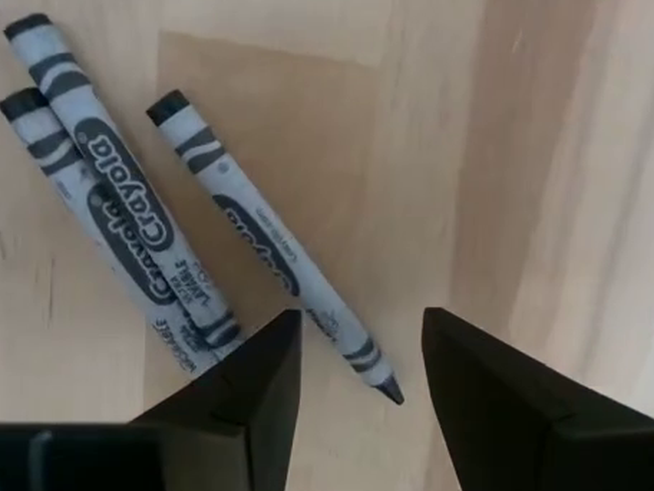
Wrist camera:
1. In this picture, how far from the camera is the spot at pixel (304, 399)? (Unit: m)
0.121 metres
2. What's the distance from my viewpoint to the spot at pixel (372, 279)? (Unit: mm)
114 millimetres
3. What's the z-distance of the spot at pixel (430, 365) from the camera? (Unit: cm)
9.9 centimetres
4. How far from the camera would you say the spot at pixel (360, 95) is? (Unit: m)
0.101 metres
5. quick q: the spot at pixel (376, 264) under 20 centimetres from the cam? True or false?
true
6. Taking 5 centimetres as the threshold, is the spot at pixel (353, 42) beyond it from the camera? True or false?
true
